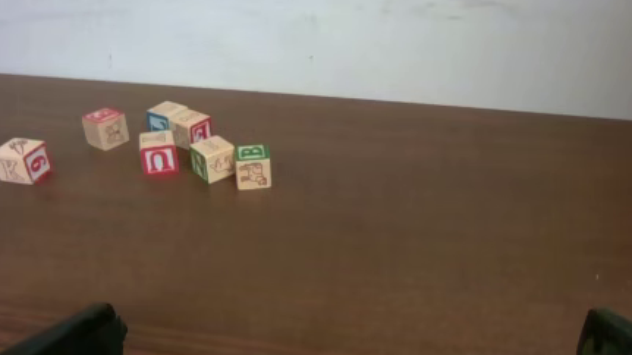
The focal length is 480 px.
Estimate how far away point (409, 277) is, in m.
0.348
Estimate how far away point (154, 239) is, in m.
0.368
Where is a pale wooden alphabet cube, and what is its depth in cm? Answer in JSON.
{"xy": [21, 159], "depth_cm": 40.6}
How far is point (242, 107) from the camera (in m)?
0.586
